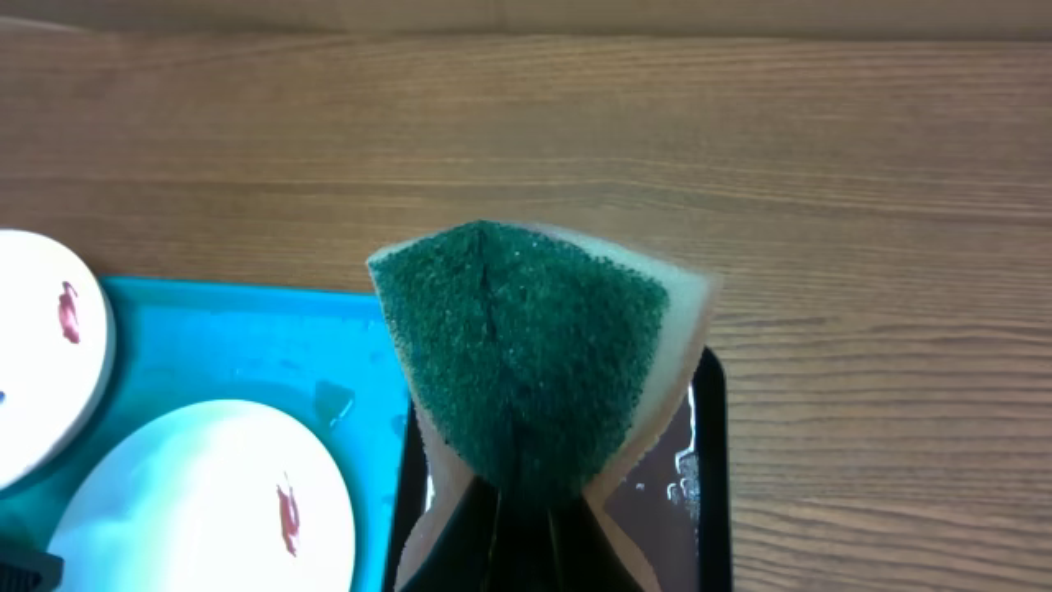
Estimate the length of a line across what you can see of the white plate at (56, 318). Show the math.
Real span ≈ 14.7 cm
Edge pixels: (57, 244), (57, 453)
Span in pixels = 453 − 244 = 209 px
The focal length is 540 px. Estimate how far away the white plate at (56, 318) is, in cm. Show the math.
Distance from the camera = focal length × real span ÷ span in pixels = 540 × 14.7 ÷ 209 = 38.0 cm
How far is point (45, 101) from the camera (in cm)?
47.9
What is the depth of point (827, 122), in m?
0.419
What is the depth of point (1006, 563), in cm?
30.6
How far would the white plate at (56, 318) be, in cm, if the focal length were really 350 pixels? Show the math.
Distance from the camera = focal length × real span ÷ span in pixels = 350 × 14.7 ÷ 209 = 24.6 cm
